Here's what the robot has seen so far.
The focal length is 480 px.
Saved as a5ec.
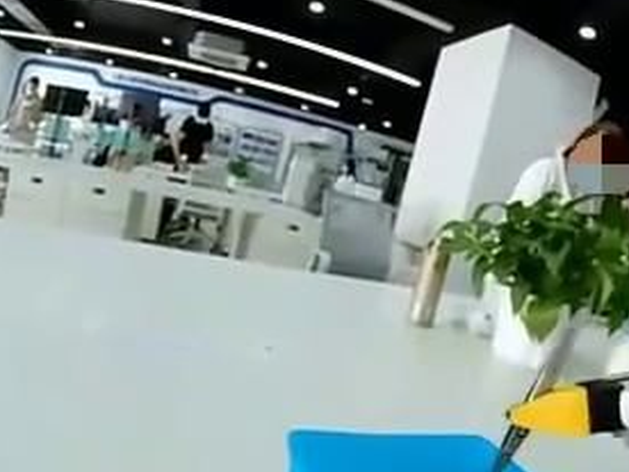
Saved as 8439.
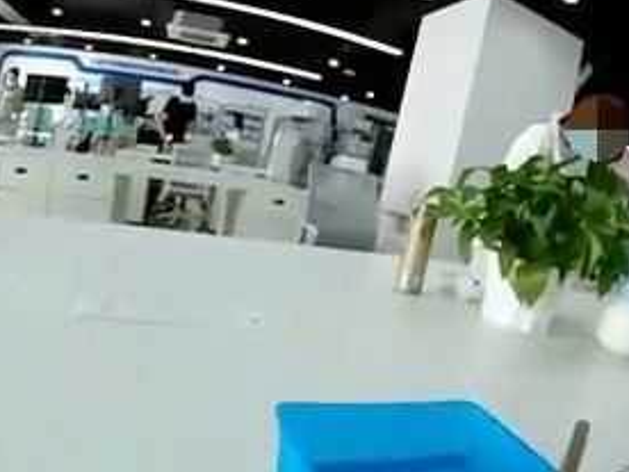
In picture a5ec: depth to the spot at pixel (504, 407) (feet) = 2
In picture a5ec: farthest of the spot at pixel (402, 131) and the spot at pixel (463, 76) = spot at pixel (402, 131)
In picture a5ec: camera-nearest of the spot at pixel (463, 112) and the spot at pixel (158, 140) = spot at pixel (463, 112)
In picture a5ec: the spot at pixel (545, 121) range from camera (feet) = 10
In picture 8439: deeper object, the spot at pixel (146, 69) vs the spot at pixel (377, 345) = spot at pixel (146, 69)
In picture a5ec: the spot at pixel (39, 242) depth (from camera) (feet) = 3
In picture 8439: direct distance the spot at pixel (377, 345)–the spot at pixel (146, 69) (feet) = 18
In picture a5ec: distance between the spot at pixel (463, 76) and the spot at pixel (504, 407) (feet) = 11
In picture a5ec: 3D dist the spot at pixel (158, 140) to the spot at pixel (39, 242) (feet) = 15
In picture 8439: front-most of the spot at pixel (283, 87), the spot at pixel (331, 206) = spot at pixel (331, 206)
